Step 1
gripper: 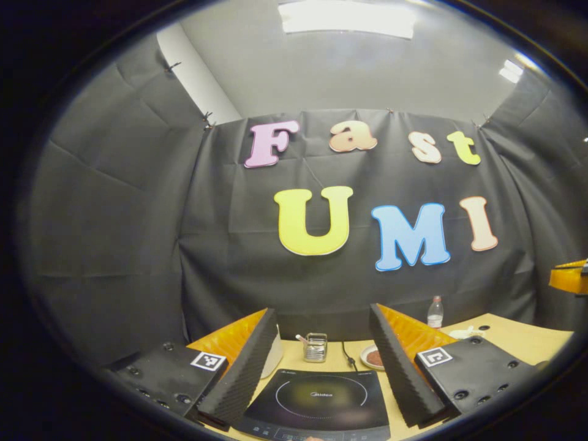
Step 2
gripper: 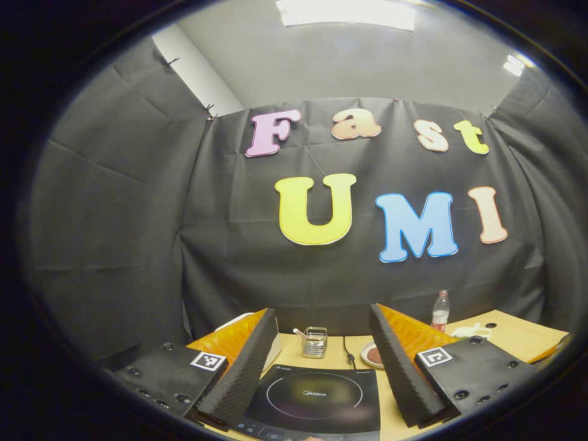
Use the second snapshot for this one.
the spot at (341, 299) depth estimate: 70.3 cm
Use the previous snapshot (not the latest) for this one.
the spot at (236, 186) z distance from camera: 96.2 cm
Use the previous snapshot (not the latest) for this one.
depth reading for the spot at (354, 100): 195.0 cm
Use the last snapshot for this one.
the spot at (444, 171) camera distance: 71.2 cm
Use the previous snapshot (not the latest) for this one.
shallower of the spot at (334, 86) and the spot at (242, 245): the spot at (242, 245)
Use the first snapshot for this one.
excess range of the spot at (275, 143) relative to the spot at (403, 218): 26.7 cm
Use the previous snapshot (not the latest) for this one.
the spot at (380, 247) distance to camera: 75.6 cm
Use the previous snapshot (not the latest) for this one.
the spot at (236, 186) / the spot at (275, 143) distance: 36.2 cm
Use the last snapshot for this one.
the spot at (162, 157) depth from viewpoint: 80.9 cm
